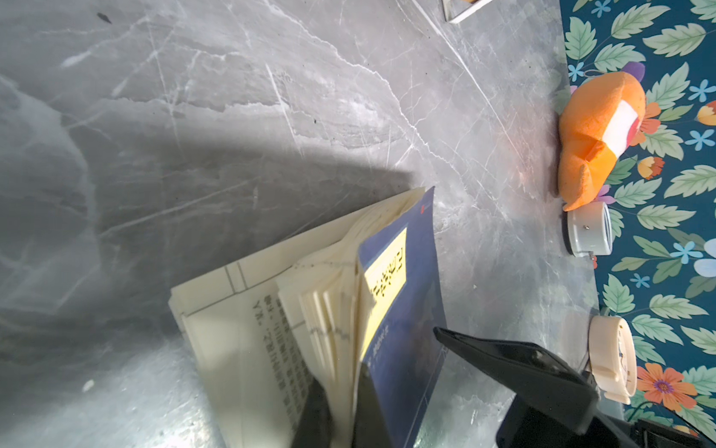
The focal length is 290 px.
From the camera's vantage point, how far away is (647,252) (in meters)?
0.594

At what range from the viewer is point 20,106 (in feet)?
0.314

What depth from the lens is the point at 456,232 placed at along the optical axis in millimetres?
275

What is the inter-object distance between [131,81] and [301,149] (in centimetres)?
8.4

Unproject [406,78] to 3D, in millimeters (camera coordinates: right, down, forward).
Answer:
(40, -115, 240)

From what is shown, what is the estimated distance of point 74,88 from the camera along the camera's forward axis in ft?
0.345

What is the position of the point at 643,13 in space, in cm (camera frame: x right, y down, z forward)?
(50.3, -34.8, 52.1)

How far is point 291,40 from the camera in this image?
0.169 metres

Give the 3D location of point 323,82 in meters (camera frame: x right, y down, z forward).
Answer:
(-0.023, -0.086, 0.183)

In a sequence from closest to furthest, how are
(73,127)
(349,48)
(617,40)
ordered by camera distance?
(73,127) < (349,48) < (617,40)

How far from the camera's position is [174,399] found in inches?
4.88

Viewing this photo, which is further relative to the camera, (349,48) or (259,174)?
(349,48)

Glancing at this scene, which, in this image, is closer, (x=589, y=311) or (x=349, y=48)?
(x=349, y=48)

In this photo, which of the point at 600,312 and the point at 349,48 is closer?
the point at 349,48

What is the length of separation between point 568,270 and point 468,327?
329mm

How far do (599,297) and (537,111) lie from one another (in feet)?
1.548

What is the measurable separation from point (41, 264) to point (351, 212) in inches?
5.81

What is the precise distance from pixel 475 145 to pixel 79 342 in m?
0.331

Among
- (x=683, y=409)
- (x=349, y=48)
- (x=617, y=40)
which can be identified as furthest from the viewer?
(x=683, y=409)

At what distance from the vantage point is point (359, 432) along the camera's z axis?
66mm

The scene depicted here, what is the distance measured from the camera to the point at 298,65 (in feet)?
0.562

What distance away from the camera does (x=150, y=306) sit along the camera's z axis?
4.69 inches

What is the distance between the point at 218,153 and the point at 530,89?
1.499 feet
